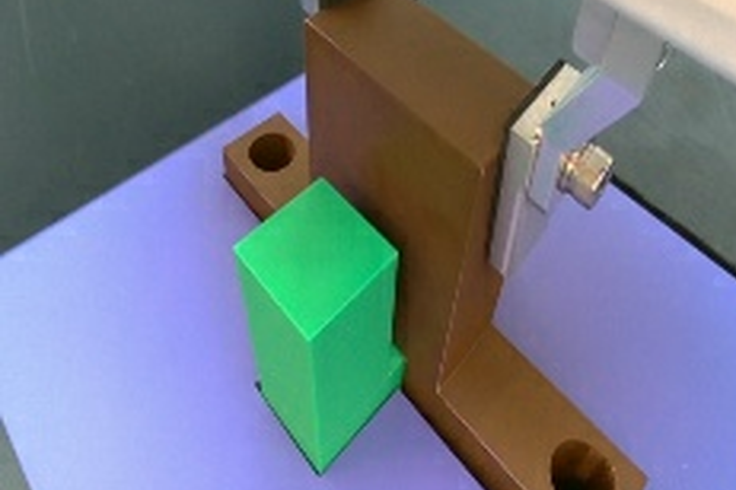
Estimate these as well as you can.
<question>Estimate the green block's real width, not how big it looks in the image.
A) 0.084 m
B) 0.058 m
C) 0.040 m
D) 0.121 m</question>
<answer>C)</answer>
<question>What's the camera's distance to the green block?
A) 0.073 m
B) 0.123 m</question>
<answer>B)</answer>
